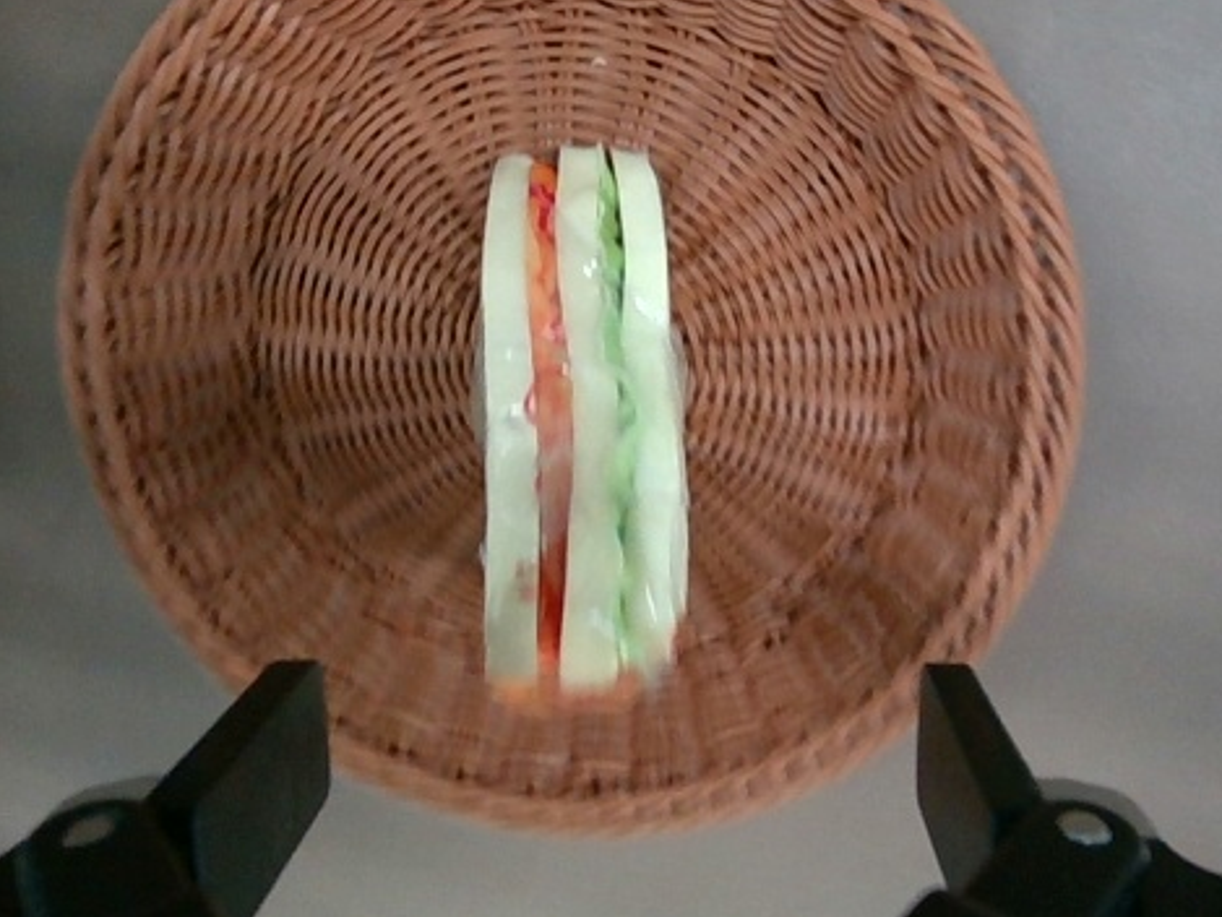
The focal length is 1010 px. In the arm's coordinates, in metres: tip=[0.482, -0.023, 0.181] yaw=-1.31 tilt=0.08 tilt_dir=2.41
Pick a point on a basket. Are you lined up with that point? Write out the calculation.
Basket: at (207, 136)
Going straight down, the gripper lands at: (673, 506)
Gap right in the picture ≈ -0.139 m
Gap up in the picture ≈ 0.089 m
Picture right, in the arm's axes = (cos(yaw), sin(yaw)) = (cos(-1.31), sin(-1.31)) = (0.258, -0.966)
Picture up, in the arm's axes = (-sin(yaw), cos(yaw)) = (0.966, 0.258)
Move = gap right * picture right + gap up * picture up = -0.139 * (0.258, -0.966) + 0.089 * (0.966, 0.258) = (0.050, 0.157) m
Goal = tip + move = (0.482, -0.023) + (0.050, 0.157) = (0.532, 0.134) m
Distance to move = sqrt(0.050^2 + 0.157^2) = 0.165 m
Lined up (within 0.02 m)? 0.165 >= 0.02, so no
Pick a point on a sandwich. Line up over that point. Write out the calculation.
Sandwich: at (582, 420)
Going straight down, the gripper lands at: (673, 506)
Gap right in the picture ≈ -0.021 m
Gap up in the picture ≈ 0.021 m
Picture right, in the arm's axes = (cos(yaw), sin(yaw)) = (cos(-1.31), sin(-1.31)) = (0.258, -0.966)
Picture up, in the arm's axes = (-sin(yaw), cos(yaw)) = (0.966, 0.258)
Move = gap right * picture right + gap up * picture up = -0.021 * (0.258, -0.966) + 0.021 * (0.966, 0.258) = (0.015, 0.026) m
Goal = tip + move = (0.482, -0.023) + (0.015, 0.026) = (0.497, 0.003) m
Distance to move = sqrt(0.015^2 + 0.026^2) = 0.030 m
Lined up before the move (within 0.02 m)? 0.030 >= 0.02, so no
